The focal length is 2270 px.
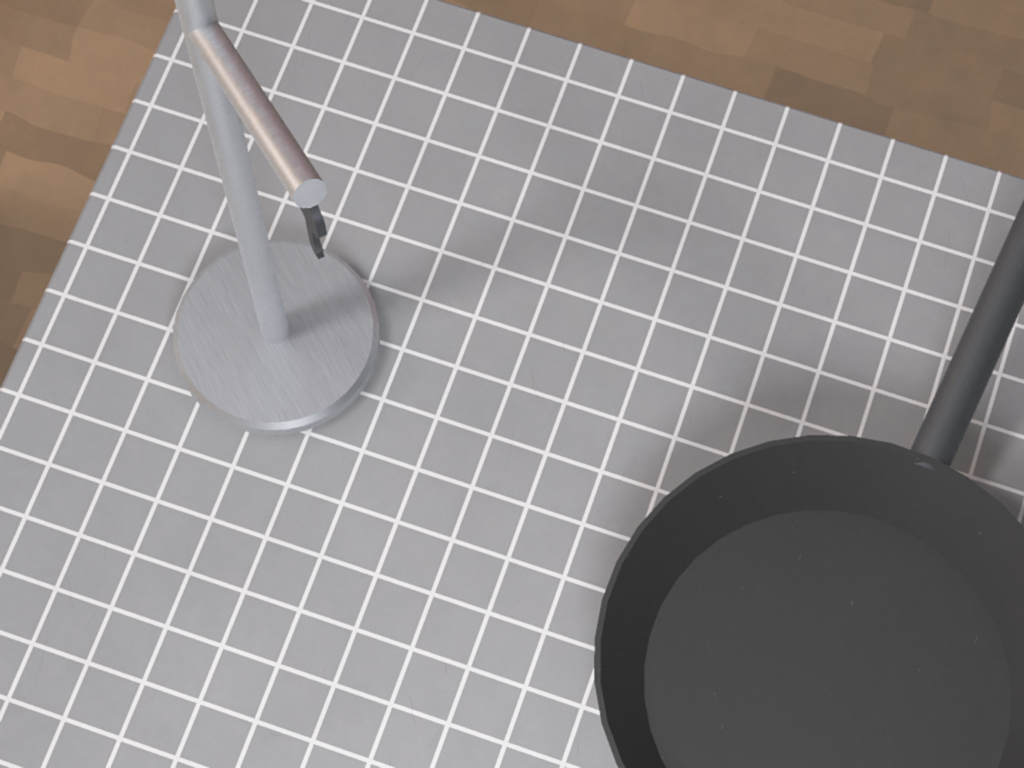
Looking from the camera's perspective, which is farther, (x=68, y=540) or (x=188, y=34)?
(x=68, y=540)

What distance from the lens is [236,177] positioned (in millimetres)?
1021

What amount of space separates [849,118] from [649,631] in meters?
0.90

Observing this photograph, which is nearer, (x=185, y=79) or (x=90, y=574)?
(x=90, y=574)

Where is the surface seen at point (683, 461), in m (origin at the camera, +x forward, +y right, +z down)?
(1.197, 0.090, 0.041)

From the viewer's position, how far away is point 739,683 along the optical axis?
1150 millimetres

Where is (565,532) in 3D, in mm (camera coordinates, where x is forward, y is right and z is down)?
(1183, 28, 77)

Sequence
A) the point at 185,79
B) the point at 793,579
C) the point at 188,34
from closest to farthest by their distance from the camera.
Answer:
the point at 188,34, the point at 793,579, the point at 185,79

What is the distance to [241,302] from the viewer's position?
1214 millimetres

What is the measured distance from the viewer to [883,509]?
3.859 ft

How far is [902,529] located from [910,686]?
0.273 ft

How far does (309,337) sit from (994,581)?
37.8cm

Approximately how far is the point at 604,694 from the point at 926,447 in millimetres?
209

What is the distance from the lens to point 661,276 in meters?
1.24

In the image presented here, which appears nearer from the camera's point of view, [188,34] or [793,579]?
[188,34]

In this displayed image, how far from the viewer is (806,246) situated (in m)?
1.24

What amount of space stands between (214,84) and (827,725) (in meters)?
0.46

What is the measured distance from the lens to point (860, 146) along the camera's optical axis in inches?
49.78

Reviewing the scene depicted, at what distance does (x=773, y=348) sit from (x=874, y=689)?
7.58 inches

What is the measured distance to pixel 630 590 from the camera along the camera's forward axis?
1.14m

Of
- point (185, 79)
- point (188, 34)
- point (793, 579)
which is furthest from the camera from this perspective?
point (185, 79)

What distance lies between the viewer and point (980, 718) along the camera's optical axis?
3.752ft

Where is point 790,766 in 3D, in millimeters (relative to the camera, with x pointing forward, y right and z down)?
(1134, 139, 191)
